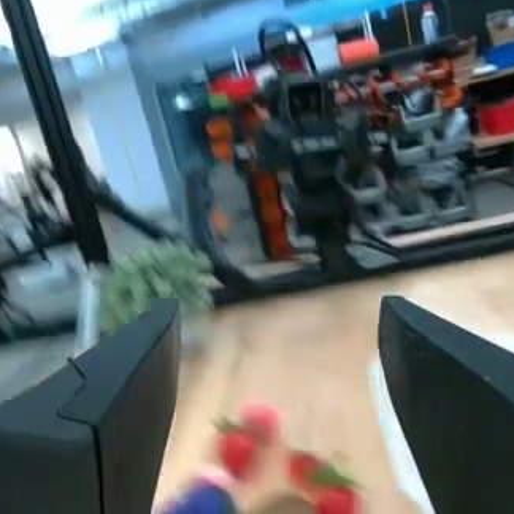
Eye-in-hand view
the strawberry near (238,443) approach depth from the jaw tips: 8.9 inches
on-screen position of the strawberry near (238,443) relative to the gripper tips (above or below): below
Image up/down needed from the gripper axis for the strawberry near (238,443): down
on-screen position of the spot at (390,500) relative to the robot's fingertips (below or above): below
